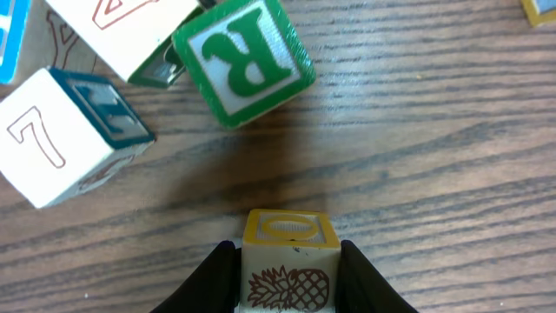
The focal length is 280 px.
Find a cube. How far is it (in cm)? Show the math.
Pixel: (240, 49)
Endpoints: (196, 84), (294, 29)
Apparent span = sqrt((294 - 196)^2 + (84 - 29)^2) = 112 px
Real span: about 3.0 cm
Distance from the camera = focal length * real span / apparent span = 280 * 3.0 / 112 = 7.5 cm
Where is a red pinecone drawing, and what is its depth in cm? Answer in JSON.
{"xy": [294, 289], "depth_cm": 7.8}
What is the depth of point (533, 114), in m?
0.107
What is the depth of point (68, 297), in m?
0.121
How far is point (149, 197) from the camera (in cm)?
11.3
